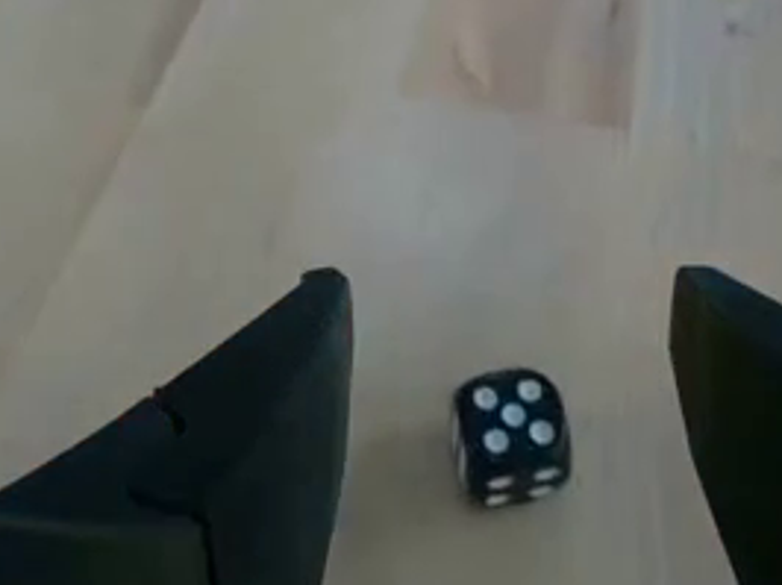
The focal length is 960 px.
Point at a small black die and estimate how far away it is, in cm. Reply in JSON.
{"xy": [510, 433], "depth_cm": 12.4}
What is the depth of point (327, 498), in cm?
9.2
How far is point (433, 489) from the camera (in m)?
0.130
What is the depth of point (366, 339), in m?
0.145
